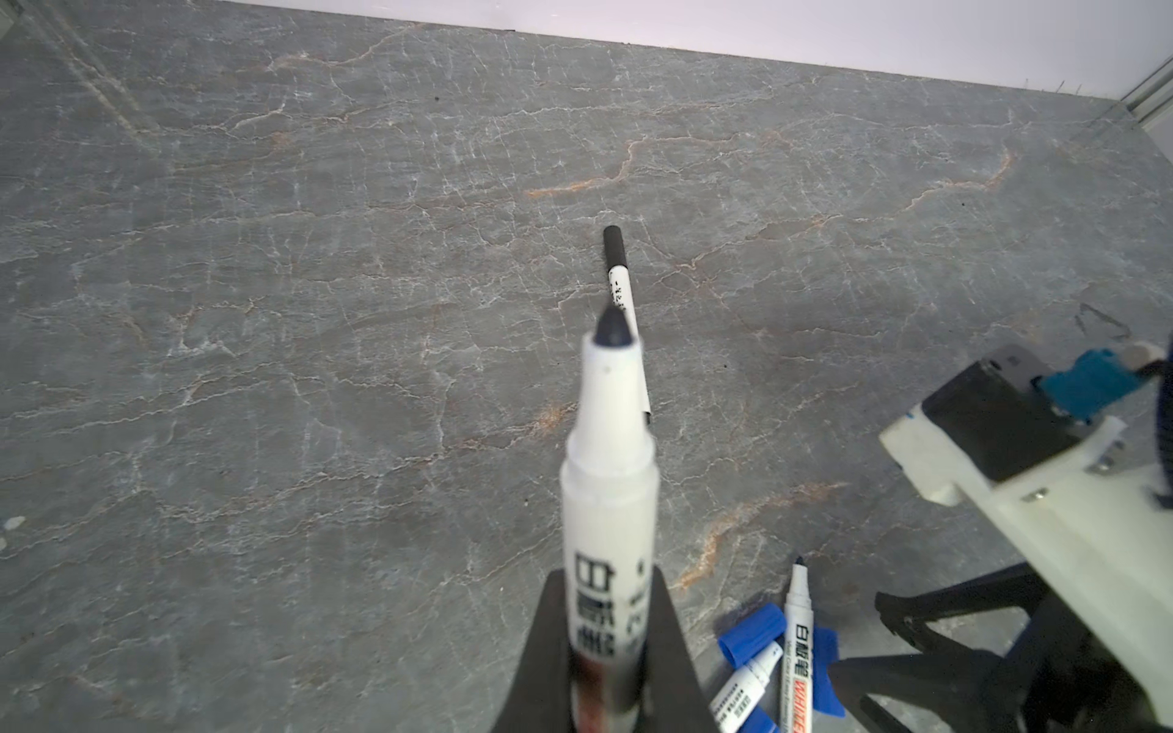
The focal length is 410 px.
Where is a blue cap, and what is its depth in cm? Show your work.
Position in the image: (763, 627)
Endpoints: (724, 655), (782, 614)
Span in the image = sqrt((782 - 724)^2 + (655 - 614)^2) = 71 px
Real span ≈ 3.6 cm
Distance from the camera = focal length * real span / span in the image = 410 * 3.6 / 71 = 20.8 cm
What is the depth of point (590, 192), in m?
0.323
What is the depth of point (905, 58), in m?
0.445
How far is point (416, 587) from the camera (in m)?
0.204
